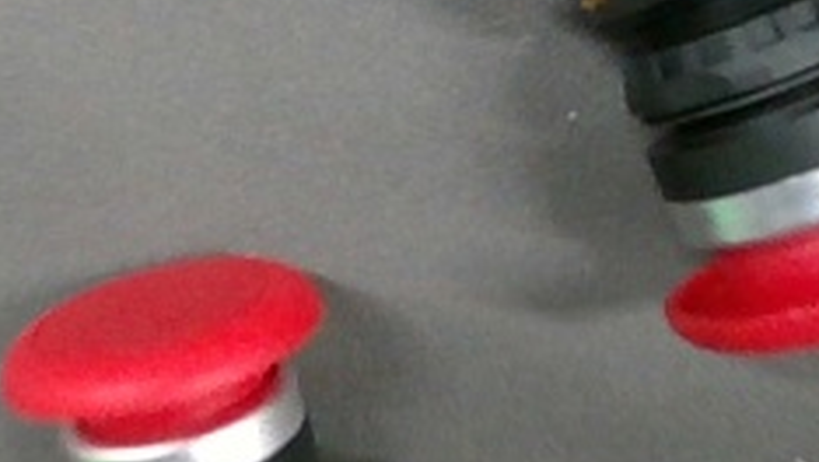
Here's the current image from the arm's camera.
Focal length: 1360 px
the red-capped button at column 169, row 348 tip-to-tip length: 1.5 in
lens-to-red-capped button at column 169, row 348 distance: 6.1 in
